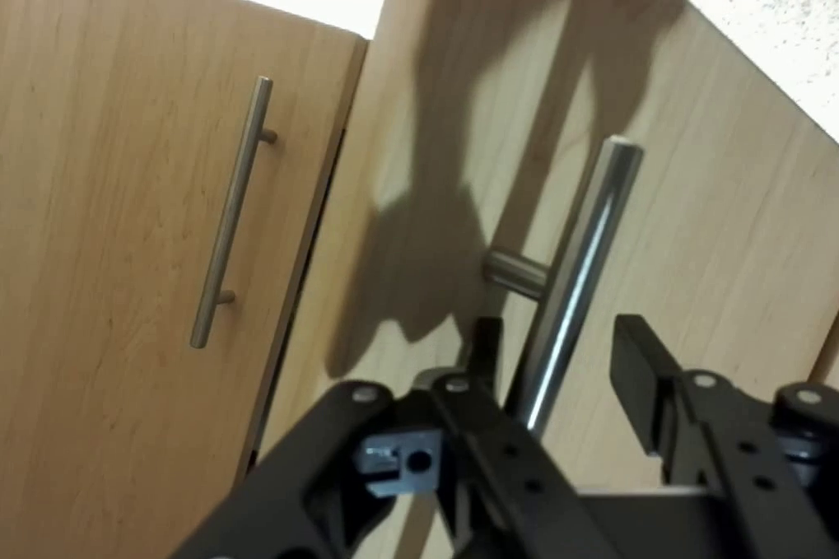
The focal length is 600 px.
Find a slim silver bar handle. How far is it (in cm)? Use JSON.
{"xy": [216, 297], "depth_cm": 45.2}
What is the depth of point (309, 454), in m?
0.103
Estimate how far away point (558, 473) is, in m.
0.091
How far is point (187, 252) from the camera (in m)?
0.482
